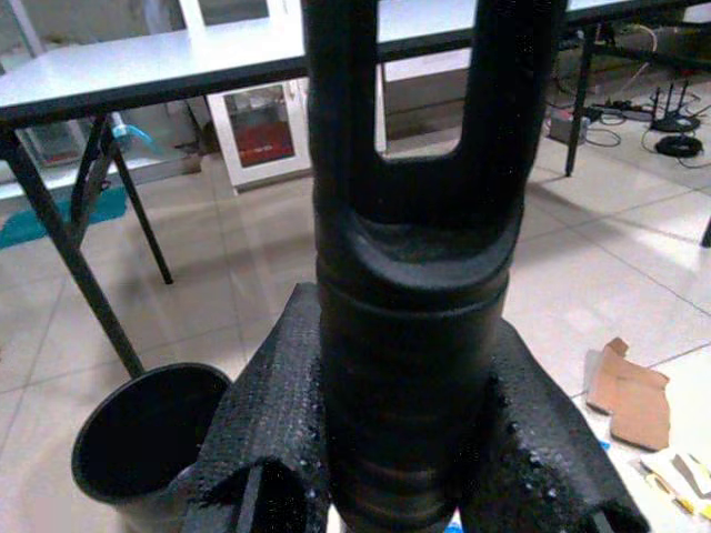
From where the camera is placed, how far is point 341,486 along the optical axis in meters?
0.070

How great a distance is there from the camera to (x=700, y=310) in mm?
1113

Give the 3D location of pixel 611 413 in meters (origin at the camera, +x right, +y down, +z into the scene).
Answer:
(0.506, 0.297, 0.881)

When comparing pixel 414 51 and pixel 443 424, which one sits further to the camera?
pixel 414 51

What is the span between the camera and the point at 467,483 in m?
0.069

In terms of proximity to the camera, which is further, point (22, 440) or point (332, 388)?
point (22, 440)

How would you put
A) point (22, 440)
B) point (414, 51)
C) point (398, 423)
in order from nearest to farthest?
point (398, 423) < point (414, 51) < point (22, 440)

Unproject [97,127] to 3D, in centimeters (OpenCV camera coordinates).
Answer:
(-43.9, -23.1, 77.1)

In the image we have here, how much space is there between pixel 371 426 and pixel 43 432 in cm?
120.5

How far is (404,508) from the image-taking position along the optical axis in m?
0.068

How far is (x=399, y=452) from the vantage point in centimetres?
6.2

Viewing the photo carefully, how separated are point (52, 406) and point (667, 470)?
1265 millimetres

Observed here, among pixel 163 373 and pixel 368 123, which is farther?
pixel 163 373

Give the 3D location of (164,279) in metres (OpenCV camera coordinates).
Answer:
(-0.575, 0.052, 1.375)

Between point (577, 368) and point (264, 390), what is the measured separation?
42.77 inches

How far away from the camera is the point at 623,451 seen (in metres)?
0.815

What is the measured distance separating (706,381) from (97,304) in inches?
47.71

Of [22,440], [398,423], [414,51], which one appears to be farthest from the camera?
[22,440]

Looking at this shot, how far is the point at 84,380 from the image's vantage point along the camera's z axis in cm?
110.1

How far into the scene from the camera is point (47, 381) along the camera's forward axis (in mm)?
1110

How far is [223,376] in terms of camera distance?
2.488 ft

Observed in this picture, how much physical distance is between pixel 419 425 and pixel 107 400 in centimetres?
82.3

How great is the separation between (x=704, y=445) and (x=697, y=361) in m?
0.223
